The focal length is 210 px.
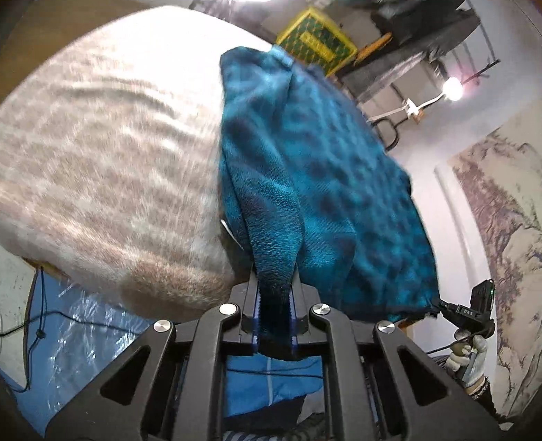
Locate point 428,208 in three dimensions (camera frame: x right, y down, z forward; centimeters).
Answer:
(110.5, -7.7, 119.4)

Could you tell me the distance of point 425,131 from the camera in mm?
1329

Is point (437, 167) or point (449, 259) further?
point (437, 167)

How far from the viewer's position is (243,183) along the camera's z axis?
161 millimetres

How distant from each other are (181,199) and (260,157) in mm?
78

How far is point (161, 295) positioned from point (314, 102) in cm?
40.9

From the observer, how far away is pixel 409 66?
0.706 m

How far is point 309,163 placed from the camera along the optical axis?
262mm

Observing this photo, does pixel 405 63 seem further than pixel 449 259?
No

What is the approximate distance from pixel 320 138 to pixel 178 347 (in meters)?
0.324

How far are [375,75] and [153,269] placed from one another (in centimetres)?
112.8

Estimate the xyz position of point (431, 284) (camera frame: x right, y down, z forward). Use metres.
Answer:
(0.356, 0.145, 0.359)

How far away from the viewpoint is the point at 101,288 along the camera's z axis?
0.104 meters

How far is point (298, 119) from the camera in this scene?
11.84 inches

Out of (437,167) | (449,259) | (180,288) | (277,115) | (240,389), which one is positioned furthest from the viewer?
(437,167)

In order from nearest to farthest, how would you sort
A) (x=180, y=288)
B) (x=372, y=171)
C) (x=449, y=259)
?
(x=180, y=288), (x=372, y=171), (x=449, y=259)

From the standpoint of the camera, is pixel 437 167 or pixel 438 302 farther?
pixel 437 167

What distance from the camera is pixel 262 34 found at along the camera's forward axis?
30.97 inches

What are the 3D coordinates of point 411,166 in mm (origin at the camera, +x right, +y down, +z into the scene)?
(1130, -427, 1406)

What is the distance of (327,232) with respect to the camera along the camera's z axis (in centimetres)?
20.9

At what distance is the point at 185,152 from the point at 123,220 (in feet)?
0.285

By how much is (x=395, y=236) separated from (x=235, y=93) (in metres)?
0.365

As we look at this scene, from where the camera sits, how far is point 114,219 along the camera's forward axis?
0.399 feet
